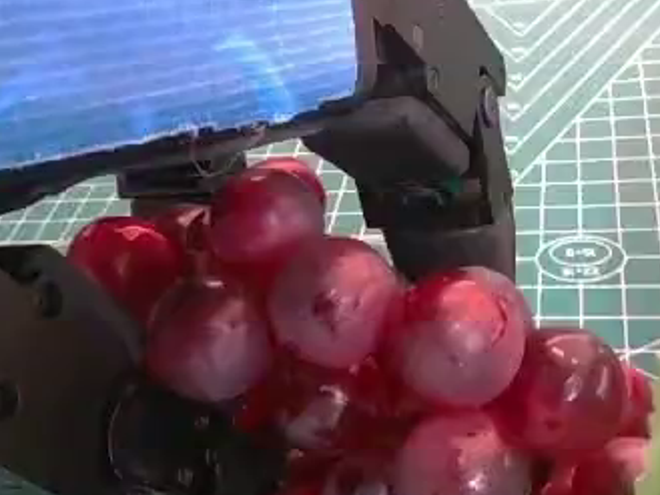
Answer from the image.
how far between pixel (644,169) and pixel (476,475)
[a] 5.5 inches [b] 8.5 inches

[a]

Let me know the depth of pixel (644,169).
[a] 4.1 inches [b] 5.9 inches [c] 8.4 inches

[c]

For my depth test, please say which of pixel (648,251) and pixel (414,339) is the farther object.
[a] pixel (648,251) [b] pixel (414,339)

[a]

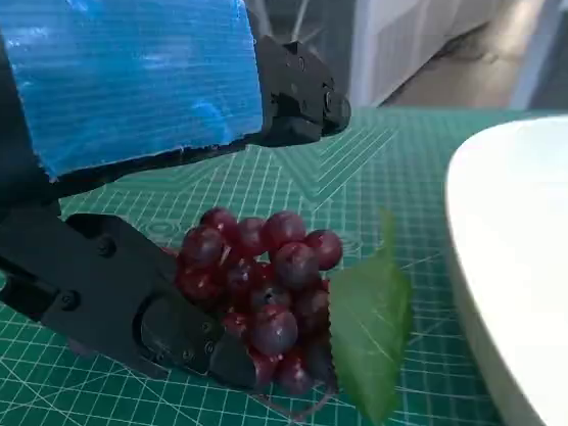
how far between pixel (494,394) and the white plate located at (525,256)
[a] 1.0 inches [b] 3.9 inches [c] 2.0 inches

[b]

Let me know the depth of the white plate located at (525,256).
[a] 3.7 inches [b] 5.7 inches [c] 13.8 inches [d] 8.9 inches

[d]

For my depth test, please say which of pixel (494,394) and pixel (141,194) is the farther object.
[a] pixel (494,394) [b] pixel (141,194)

[b]

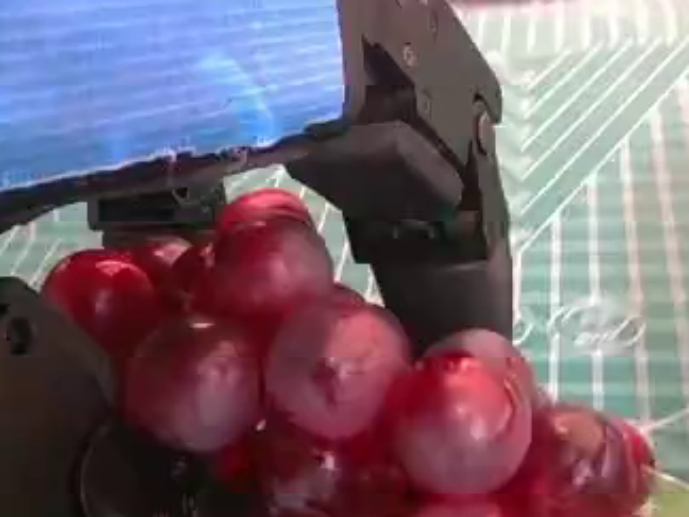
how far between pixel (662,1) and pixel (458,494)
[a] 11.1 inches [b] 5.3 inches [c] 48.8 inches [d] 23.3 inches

[a]

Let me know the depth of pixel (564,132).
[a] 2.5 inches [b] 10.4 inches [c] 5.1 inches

[b]

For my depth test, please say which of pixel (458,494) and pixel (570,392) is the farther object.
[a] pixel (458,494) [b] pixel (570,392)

[b]

